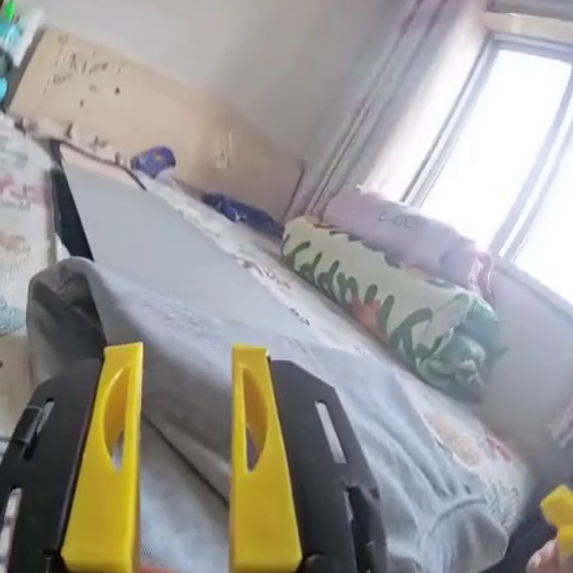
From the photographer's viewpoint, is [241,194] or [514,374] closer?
[514,374]

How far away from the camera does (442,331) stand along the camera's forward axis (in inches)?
51.25

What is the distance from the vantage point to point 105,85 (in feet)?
6.742

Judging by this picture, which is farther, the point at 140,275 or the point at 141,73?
the point at 141,73

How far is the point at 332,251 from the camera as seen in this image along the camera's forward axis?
1755 millimetres

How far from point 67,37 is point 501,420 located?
3233 millimetres

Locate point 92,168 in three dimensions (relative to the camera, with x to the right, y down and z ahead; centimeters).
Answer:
(-86.5, -58.1, 150.7)

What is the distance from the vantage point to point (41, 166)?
3.532 feet

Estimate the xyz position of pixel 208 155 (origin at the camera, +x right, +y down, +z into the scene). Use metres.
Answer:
(-0.553, -1.014, 2.698)

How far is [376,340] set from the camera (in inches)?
54.77

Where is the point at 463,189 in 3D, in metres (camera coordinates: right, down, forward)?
(1.225, -0.673, 2.399)

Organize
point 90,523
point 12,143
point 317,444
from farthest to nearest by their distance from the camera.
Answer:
point 12,143 > point 317,444 > point 90,523

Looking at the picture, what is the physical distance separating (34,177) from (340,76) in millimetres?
2888

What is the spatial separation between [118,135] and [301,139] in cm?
154.2

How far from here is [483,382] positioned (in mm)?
1645

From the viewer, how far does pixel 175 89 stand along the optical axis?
2.360m

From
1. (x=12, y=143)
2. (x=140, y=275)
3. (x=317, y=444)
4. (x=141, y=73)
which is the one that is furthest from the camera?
(x=141, y=73)

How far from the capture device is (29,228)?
0.508m

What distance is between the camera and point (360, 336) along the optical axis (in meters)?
1.269

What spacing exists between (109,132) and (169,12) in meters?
0.990

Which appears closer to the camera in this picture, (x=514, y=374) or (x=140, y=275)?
(x=140, y=275)

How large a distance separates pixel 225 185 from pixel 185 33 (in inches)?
47.32

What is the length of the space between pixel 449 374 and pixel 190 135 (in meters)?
2.278
